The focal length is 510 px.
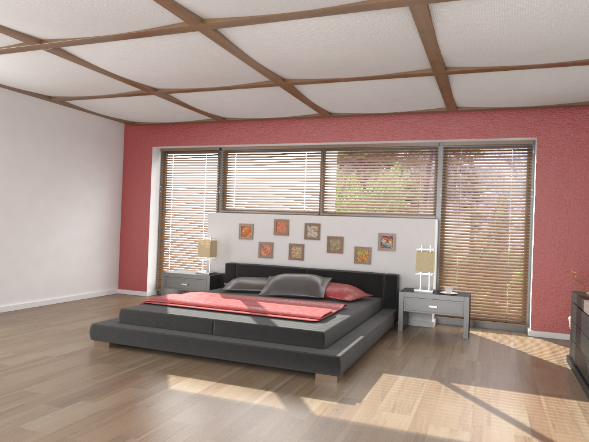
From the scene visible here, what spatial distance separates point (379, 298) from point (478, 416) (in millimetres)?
2632

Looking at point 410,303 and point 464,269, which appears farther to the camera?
point 464,269

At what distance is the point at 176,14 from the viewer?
318 centimetres

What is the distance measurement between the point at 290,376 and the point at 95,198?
14.5 feet

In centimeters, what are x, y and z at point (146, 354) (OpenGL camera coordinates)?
(-119, -107, -409)

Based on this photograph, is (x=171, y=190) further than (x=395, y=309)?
Yes

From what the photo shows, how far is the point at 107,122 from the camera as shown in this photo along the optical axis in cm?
704

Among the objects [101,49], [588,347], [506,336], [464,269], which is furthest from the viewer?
[464,269]

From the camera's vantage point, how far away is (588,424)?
2929 millimetres

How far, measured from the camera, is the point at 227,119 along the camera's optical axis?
6412 mm

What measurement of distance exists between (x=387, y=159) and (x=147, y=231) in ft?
11.4

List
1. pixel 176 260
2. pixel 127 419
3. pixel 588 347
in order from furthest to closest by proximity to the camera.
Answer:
1. pixel 176 260
2. pixel 588 347
3. pixel 127 419

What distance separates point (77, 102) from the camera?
18.9 ft

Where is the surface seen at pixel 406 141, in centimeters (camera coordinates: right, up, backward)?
(131, 93, -594)

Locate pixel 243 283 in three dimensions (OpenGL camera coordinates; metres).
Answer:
(-0.56, -0.69, -5.65)

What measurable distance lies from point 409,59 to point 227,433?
2.88 meters

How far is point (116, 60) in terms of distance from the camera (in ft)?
13.4

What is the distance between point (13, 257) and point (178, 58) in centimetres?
330

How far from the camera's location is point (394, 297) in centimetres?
563

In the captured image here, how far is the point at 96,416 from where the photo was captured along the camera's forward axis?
278 cm

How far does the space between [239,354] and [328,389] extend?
29.6 inches

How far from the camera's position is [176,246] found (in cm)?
728

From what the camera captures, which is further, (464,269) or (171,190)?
(171,190)
